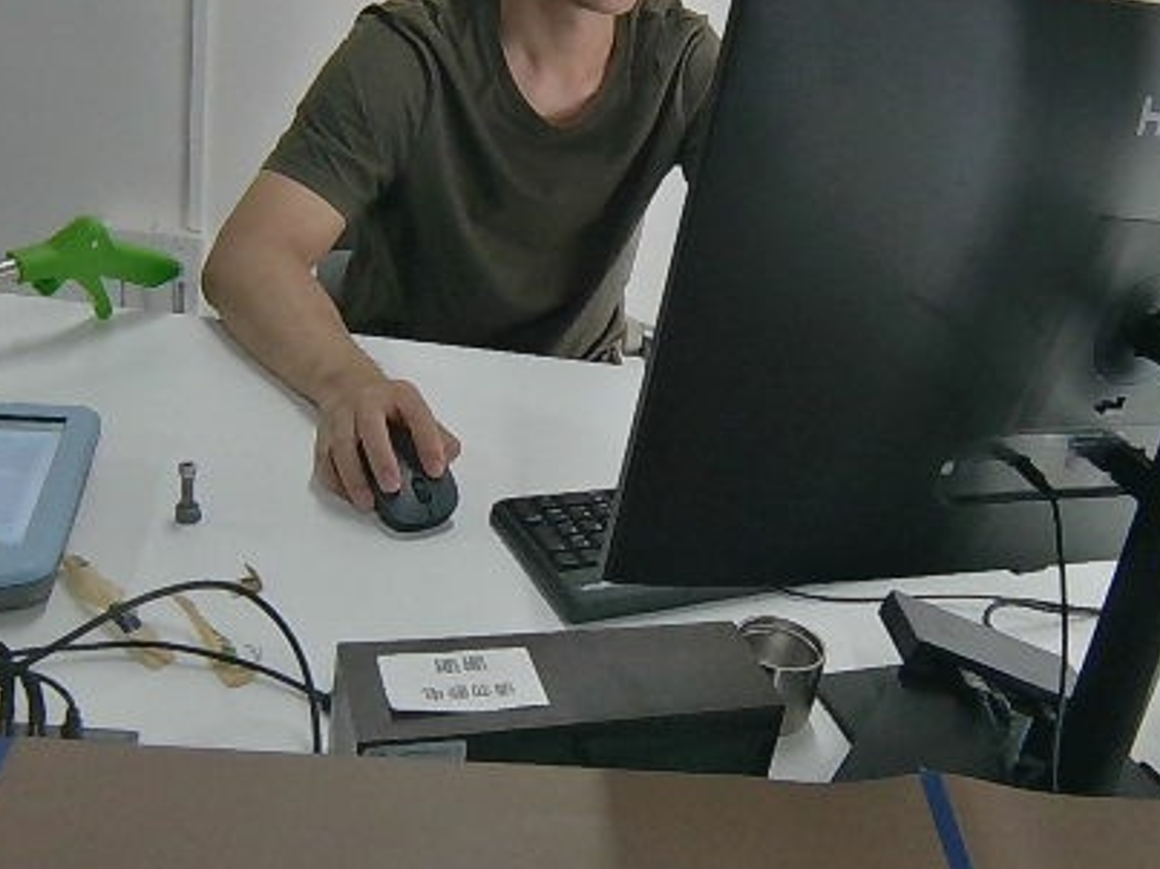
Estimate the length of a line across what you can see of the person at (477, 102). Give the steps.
Physical size ≈ 35.1 cm
Opposite edges: (350, 29), (649, 201)
Size in pixels = √((649 - 350)² + (201 - 29)²) = 345 px
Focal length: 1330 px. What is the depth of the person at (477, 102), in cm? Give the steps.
Distance from the camera = focal length × physical size / size in pixels = 1330 × 35.1 / 345 = 135.3 cm
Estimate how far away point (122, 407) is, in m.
1.004
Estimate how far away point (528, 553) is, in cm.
91.2
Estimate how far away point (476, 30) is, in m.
1.323
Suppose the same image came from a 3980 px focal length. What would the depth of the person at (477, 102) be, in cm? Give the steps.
Distance from the camera = focal length × physical size / size in pixels = 3980 × 35.1 / 345 = 404.9 cm
